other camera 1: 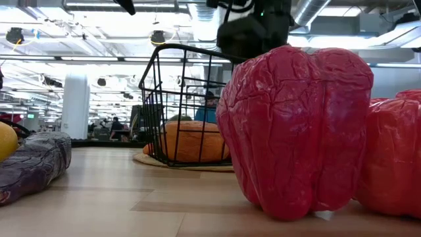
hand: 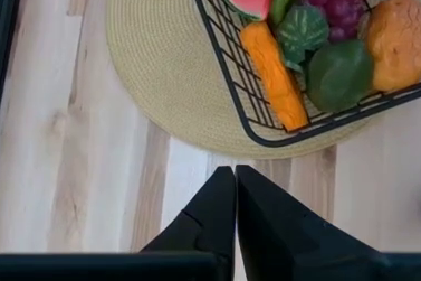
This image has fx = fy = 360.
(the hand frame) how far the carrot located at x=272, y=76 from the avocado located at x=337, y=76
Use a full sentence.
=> The direct distance between the carrot located at x=272, y=76 and the avocado located at x=337, y=76 works out to 62 mm.
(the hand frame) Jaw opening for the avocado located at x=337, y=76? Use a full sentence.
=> The breadth of the avocado located at x=337, y=76 is about 56 mm.
